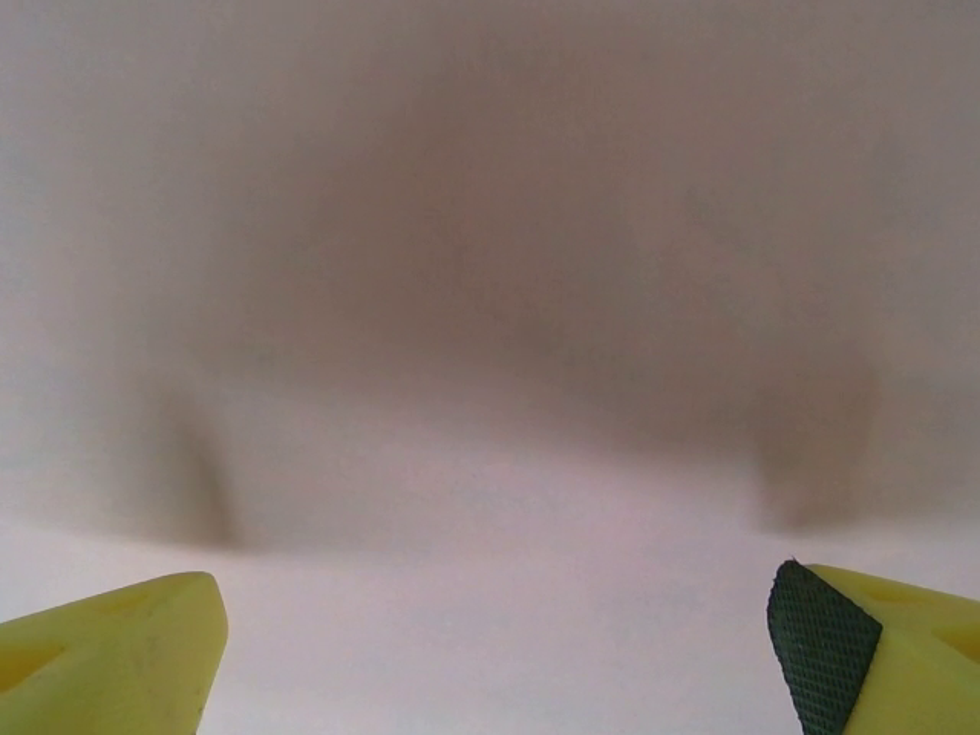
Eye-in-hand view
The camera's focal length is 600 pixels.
Input: how far is the pale pink paper near (490, 460) in front of gripper along the direction its pointing
Output: ~13 mm
Input: Determine the lateral and vertical displacement of the end effector required to align it with the pale pink paper near (490, 460) in the gripper's frame.
Output: left: 2 mm and up: 16 mm
